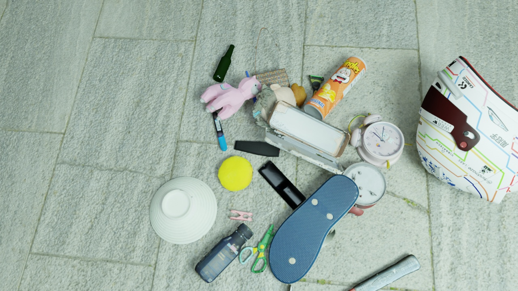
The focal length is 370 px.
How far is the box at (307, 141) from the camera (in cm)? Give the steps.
Edge pixels: (268, 118), (341, 154)
True size ≈ 20.4 cm
Size in pixels = √((341 − 268)² + (154 − 118)²) = 81 px
Distance from the camera = focal length × true size ÷ size in pixels = 370 × 20.4 ÷ 81 = 93.2 cm
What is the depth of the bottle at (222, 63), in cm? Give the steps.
Edge pixels: (233, 44), (216, 81)
True size ≈ 12.0 cm
Size in pixels = √((233 − 216)² + (81 − 44)²) = 41 px
Distance from the camera = focal length × true size ÷ size in pixels = 370 × 12.0 ÷ 41 = 108.3 cm
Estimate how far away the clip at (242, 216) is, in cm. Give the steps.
Edge pixels: (229, 217), (252, 219)
True size ≈ 5.8 cm
Size in pixels = √((252 − 229)² + (219 − 217)²) = 23 px
Distance from the camera = focal length × true size ÷ size in pixels = 370 × 5.8 ÷ 23 = 93.3 cm
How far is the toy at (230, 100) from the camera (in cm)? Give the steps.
Edge pixels: (207, 112), (254, 75)
True size ≈ 16.5 cm
Size in pixels = √((254 − 207)² + (112 − 75)²) = 60 px
Distance from the camera = focal length × true size ÷ size in pixels = 370 × 16.5 ÷ 60 = 101.8 cm
